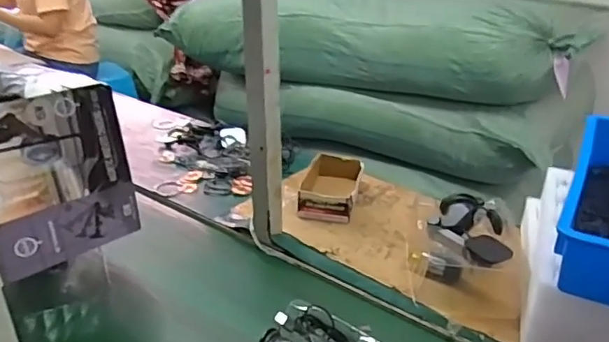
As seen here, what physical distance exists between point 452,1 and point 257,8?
103.1 centimetres

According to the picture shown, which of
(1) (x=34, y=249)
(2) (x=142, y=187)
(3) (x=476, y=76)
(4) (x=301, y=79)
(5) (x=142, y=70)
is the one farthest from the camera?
(5) (x=142, y=70)

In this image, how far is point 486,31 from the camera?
158.1cm

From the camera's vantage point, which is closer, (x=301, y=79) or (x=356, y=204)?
(x=356, y=204)

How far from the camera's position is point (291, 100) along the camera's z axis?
203.5 cm

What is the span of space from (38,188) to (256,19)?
377mm

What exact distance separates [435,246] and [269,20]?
17.60 inches

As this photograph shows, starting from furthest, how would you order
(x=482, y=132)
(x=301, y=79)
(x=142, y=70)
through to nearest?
(x=142, y=70), (x=301, y=79), (x=482, y=132)

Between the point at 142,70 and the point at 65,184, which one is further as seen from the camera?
the point at 142,70

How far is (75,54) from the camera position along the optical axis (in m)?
2.358

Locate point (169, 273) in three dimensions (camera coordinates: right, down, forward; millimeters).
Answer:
(-225, 172, 916)

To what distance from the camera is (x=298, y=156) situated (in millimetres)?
1276

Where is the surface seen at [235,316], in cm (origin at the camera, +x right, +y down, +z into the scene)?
(-10.9, 23.2, 86.3)

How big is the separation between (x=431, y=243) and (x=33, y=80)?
4.189 ft

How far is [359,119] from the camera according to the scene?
1954mm

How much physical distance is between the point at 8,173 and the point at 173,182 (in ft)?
1.519

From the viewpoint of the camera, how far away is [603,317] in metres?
0.658

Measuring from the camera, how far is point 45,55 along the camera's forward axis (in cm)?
229.8

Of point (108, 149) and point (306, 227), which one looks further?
point (306, 227)

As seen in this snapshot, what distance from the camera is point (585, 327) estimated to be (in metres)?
0.668

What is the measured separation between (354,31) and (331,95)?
9.72 inches

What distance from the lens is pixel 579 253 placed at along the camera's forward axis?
61.0 centimetres

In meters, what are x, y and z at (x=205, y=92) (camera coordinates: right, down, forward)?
(-0.457, -0.366, 2.566)
